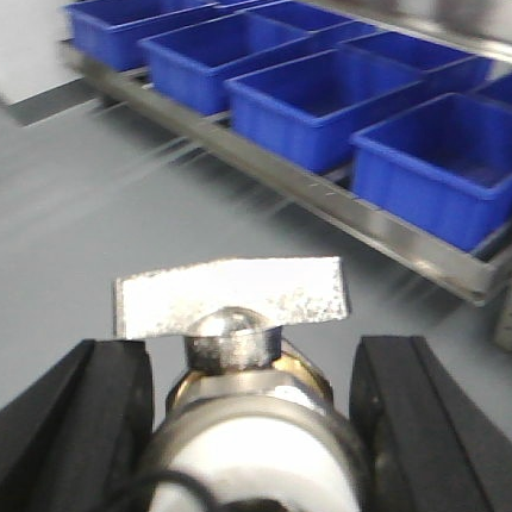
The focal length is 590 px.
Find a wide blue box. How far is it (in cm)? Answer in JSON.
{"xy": [101, 31], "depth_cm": 206.2}
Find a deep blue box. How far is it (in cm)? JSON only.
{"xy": [442, 180], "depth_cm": 116.5}
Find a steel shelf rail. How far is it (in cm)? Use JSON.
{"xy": [476, 275], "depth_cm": 112.6}
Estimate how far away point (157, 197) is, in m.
2.108
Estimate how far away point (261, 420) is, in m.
0.099
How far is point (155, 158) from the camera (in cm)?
231.0
